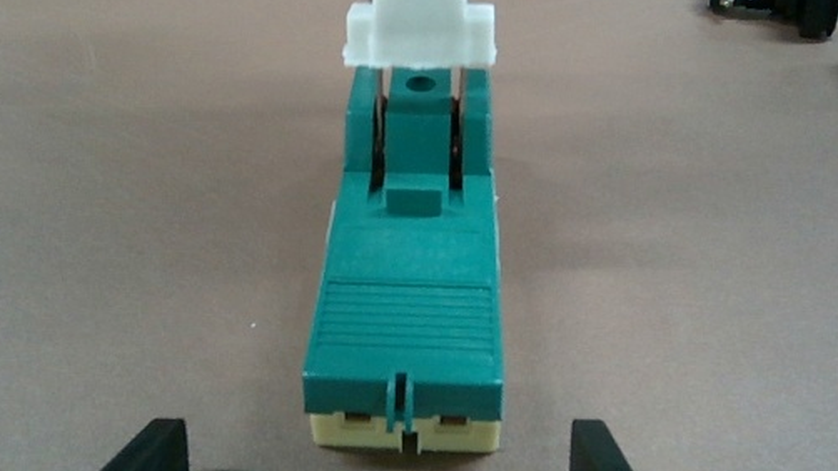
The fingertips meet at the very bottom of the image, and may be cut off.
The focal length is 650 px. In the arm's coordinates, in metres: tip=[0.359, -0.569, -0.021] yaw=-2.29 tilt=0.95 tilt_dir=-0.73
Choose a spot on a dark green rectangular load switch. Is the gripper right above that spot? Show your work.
Dark green rectangular load switch: pixel (408, 281)
Where the gripper would land: (380, 457)
Offset right in the picture ~ 0.007 m
Offset up in the picture ~ 0.021 m
Picture right, in the arm's axes = (cos(yaw), sin(yaw)) = (cos(-2.29), sin(-2.29)) = (-0.659, -0.752)
Picture up, in the arm's axes = (-sin(yaw), cos(yaw)) = (0.752, -0.659)
Move = offset right * picture right + offset up * picture up = 0.007 * (-0.659, -0.752) + 0.021 * (0.752, -0.659) = (0.011, -0.019) m
Target = tip + move = (0.359, -0.569) + (0.011, -0.019) = (0.370, -0.588) m
Distance to move = sqrt(0.011**2 + (-0.019)**2) = 0.022 m
Lined up (within 0.02 m)? 0.022 >= 0.02, so no
